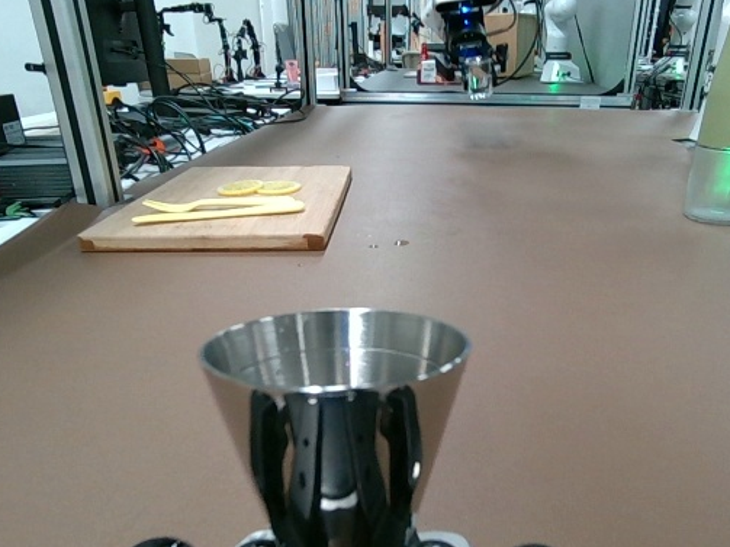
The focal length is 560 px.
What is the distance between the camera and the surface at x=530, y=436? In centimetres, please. 28.3 centimetres
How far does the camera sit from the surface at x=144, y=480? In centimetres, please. 26.4 centimetres
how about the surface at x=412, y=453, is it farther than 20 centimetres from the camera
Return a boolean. false
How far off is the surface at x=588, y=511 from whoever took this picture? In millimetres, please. 234 millimetres
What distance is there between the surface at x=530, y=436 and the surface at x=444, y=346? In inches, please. 7.3 inches
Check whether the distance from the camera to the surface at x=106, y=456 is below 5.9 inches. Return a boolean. false
